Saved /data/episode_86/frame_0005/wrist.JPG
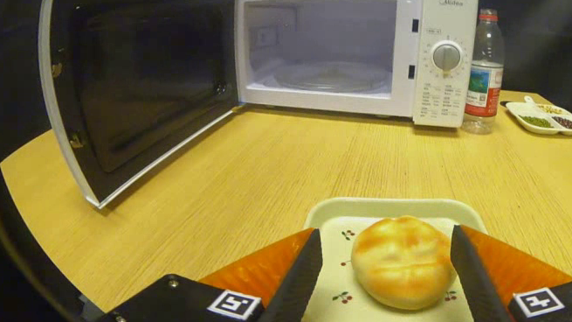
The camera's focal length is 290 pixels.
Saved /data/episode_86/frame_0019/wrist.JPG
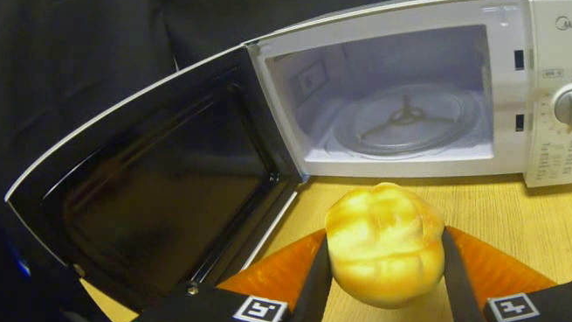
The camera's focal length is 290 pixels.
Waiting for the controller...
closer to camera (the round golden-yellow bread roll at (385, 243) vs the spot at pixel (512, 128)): the round golden-yellow bread roll at (385, 243)
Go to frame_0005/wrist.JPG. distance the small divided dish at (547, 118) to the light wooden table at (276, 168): 50.3 cm
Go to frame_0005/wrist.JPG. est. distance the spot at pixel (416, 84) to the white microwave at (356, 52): 25.0 cm
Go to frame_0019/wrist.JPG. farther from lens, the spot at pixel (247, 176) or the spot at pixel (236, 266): the spot at pixel (247, 176)
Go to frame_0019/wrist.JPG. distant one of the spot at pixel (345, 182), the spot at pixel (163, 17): the spot at pixel (163, 17)
